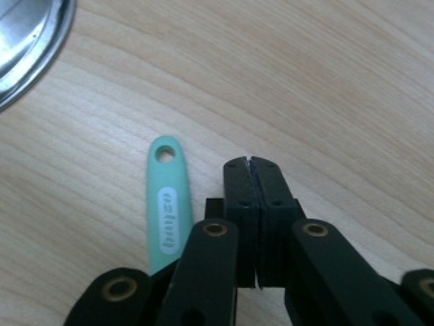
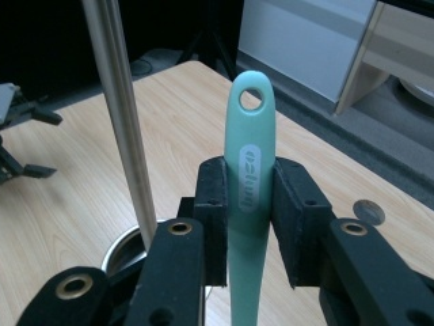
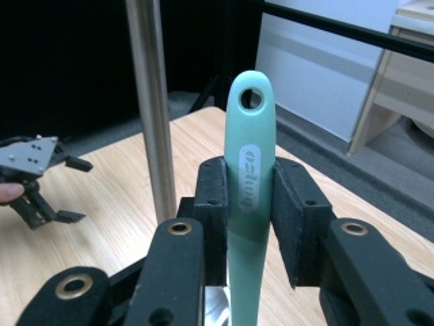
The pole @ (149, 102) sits 0.176 metres from the camera.
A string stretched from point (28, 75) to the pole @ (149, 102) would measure 1.395 metres.
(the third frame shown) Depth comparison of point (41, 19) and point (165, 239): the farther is point (41, 19).
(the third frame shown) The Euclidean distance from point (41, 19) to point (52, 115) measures 0.429 metres.
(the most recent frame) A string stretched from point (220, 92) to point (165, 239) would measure 1.663 metres.
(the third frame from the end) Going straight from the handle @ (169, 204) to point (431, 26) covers 0.167 metres.
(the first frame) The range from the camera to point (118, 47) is 0.139 metres.
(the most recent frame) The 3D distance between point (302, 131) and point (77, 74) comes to 1.288 metres.
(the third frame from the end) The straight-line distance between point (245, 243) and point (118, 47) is 0.111 metres.
